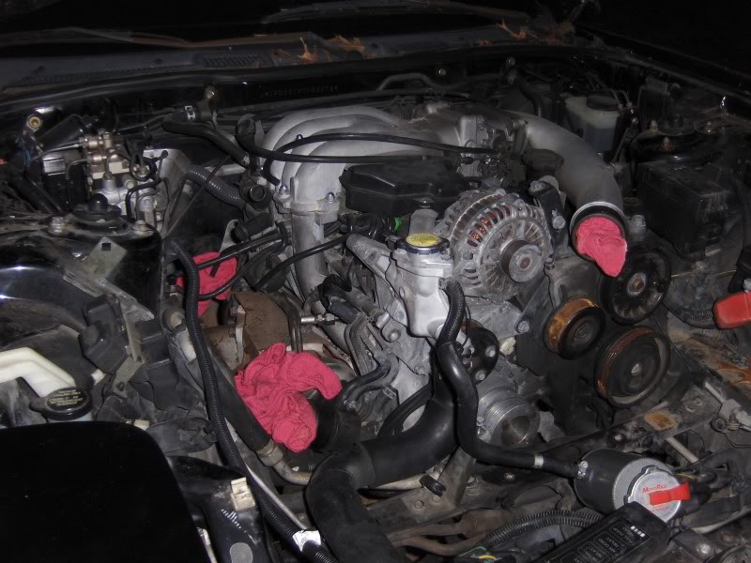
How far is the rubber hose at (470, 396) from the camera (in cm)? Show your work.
Endpoints: (447, 282), (577, 478)
Real size ~ 29.0 cm
Size in pixels = sqrt((577 - 447)**2 + (478 - 282)**2) = 235 px
Focal length ~ 760 px
Distance from the camera = focal length * real size / size in pixels = 760 * 29.0 / 235 = 93.8 cm
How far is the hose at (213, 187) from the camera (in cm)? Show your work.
Endpoints: (187, 168), (247, 206)
Real size ~ 12.0 cm
Size in pixels = sqrt((247 - 187)**2 + (206 - 168)**2) = 71 px
Distance from the camera = focal length * real size / size in pixels = 760 * 12.0 / 71 = 128.5 cm
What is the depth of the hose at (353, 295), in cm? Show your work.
Endpoints: (325, 278), (375, 321)
Real size ~ 9.2 cm
Size in pixels = sqrt((375 - 325)**2 + (321 - 278)**2) = 66 px
Distance from the camera = focal length * real size / size in pixels = 760 * 9.2 / 66 = 105.9 cm
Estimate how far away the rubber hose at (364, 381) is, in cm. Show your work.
Endpoints: (338, 402), (391, 361)
Real size ~ 8.9 cm
Size in pixels = sqrt((391 - 338)**2 + (402 - 361)**2) = 67 px
Distance from the camera = focal length * real size / size in pixels = 760 * 8.9 / 67 = 101.0 cm
